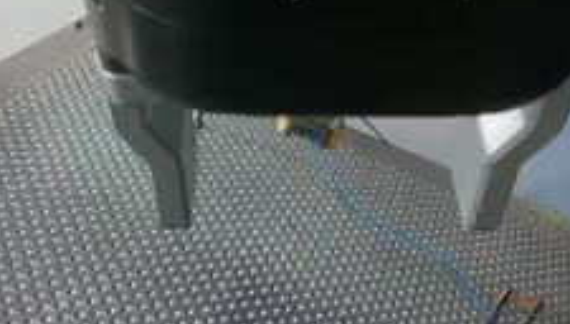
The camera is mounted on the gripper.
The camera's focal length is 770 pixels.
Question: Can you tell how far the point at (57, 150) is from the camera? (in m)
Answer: approx. 0.855 meters

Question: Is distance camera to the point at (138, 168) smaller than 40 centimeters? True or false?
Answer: false

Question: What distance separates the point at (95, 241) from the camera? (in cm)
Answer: approx. 75.3 centimeters

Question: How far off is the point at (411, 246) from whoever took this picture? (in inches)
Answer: approx. 35.5 inches

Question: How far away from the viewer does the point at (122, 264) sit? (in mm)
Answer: approx. 740 millimeters

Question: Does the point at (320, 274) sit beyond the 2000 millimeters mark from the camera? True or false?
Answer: false

